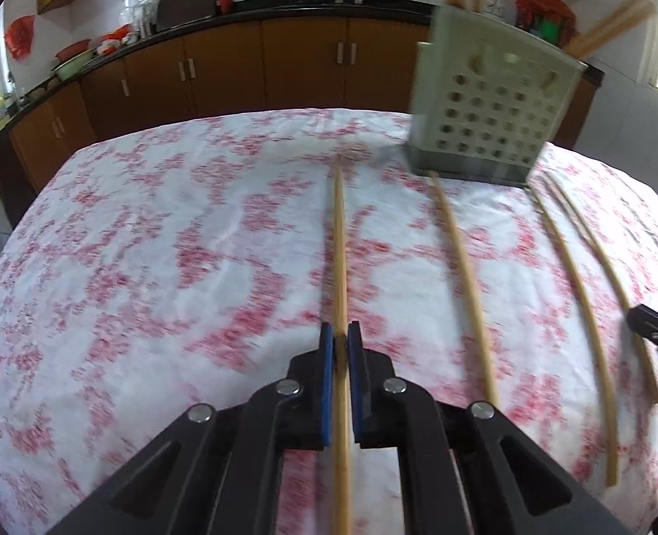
- For this image, determine the depth of the spot at pixel <211, 209>. Measure in cm. Answer in JSON.
- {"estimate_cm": 18.6}
- How far away does the spot at pixel <232, 354> sit from the point where this was shot? Measure in cm. Answer in JSON.
- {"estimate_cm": 12.5}
- At what distance from the camera does the spot at pixel <485, 397> appear? Measure in cm. Answer in JSON.
- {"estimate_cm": 10.9}
- For this photo, is the spot at pixel <281, 180> or the spot at pixel <253, 116> closer to the camera? Answer in JSON.
- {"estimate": "spot at pixel <281, 180>"}
- depth from camera for the spot at pixel <319, 366>
Measure in cm. Answer in JSON.
- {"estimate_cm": 9.0}
